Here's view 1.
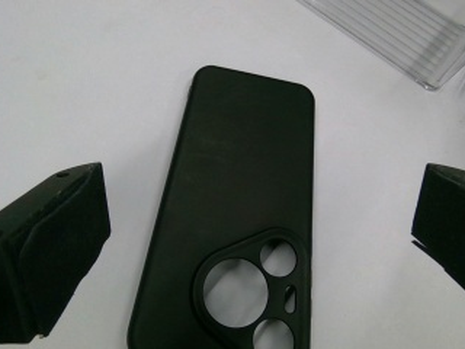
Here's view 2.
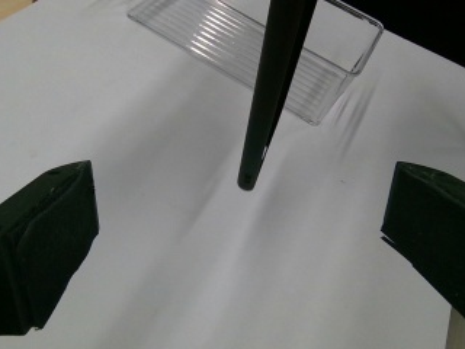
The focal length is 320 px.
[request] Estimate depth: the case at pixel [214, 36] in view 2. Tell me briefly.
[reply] 0.367 meters.
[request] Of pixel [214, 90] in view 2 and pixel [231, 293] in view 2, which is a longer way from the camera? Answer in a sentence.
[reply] Pixel [214, 90] in view 2 is further away.
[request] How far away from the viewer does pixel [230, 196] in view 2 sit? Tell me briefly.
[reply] 0.273 meters.
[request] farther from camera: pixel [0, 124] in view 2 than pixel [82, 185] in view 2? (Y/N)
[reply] Y.
